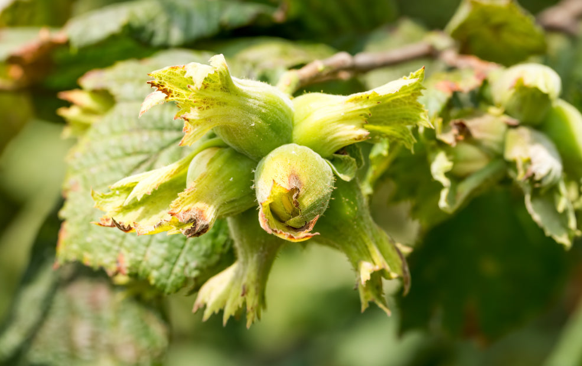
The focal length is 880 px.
What's the depth to the out-of-focus leaf located at column 117, row 163?
24.2 cm

How wide does the unripe nut located at column 292, row 190 measure?
1.6 cm

Estimate depth: the unripe nut located at column 292, row 190.
18.3 cm

